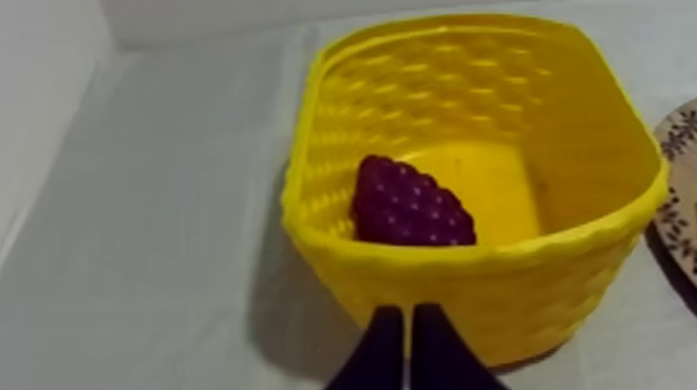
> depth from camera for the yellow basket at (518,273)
23.7 centimeters
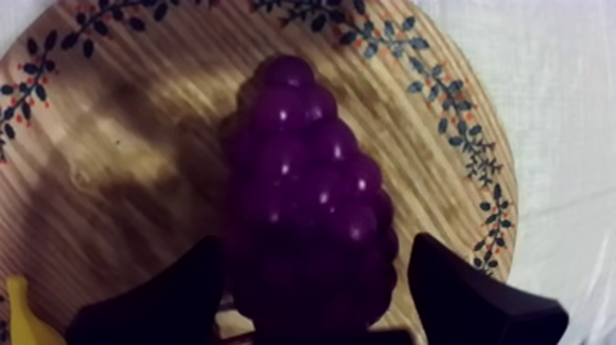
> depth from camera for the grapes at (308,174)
11.3 centimeters
